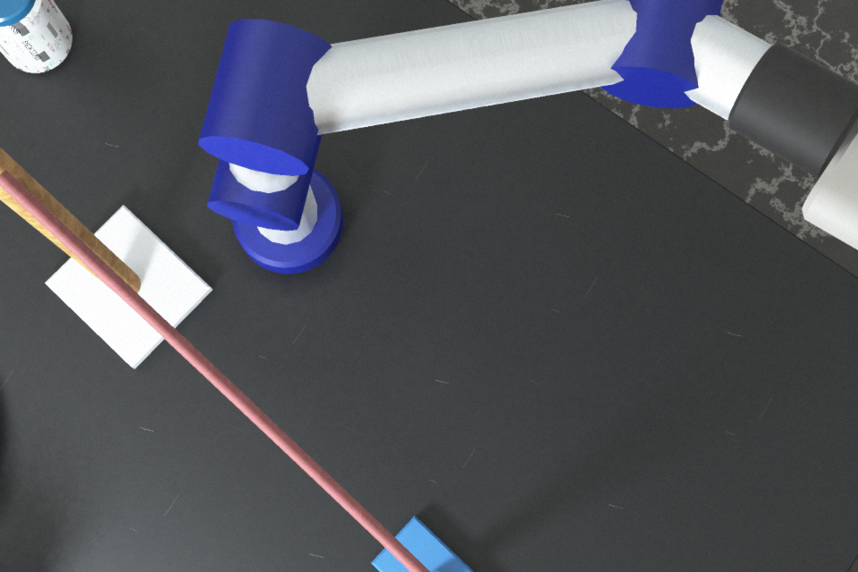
Need depth of the point at <375, 131> from the camera.
around 1.27 m

I need to know if the point at <318, 226> is closer than 3 m to the camera.
yes

Tell me the distance from the viewpoint to the point at <513, 160>.
around 1.26 m

The point at <489, 177> is how far from the camera?
around 1.26 m

Give the 3D distance separating the point at <513, 160> and the point at <318, 226>.
around 0.19 m

distance camera the point at <685, 536>
around 1.20 m

